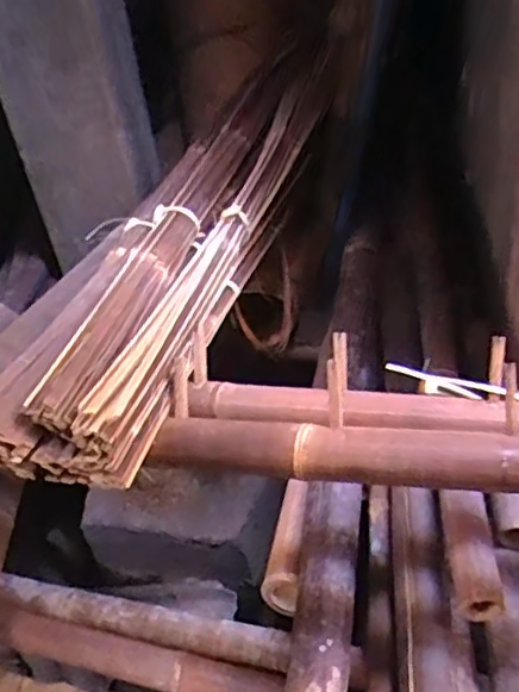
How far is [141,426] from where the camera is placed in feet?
2.545

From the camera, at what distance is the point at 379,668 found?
106.2 cm

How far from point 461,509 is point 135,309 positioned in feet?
1.790

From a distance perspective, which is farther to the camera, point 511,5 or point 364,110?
point 364,110

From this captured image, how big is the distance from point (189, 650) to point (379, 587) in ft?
1.143

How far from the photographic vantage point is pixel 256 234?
3.873 feet

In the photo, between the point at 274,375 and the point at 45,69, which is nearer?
the point at 45,69

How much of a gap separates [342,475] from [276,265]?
91.3 centimetres

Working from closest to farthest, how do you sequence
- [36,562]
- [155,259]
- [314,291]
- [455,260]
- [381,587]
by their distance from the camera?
[155,259] → [381,587] → [455,260] → [314,291] → [36,562]

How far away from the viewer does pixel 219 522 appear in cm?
184.0

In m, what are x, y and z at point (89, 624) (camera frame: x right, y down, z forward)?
(-0.299, 0.493, 1.278)

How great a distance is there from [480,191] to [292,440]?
0.808 meters

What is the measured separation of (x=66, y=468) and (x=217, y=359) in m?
0.763

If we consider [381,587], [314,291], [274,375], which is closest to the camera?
[381,587]

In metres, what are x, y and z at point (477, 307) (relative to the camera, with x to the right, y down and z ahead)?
(0.417, -0.073, 1.348)

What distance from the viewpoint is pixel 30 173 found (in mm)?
1361

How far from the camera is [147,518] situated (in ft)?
6.124

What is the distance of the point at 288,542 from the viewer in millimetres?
1234

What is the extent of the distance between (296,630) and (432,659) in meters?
0.192

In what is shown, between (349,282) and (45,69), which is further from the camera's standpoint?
(349,282)

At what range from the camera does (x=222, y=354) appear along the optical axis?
149.4cm

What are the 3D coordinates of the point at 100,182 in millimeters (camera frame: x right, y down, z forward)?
(-279, -287, 1276)

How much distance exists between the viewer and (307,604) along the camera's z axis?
1.037 metres
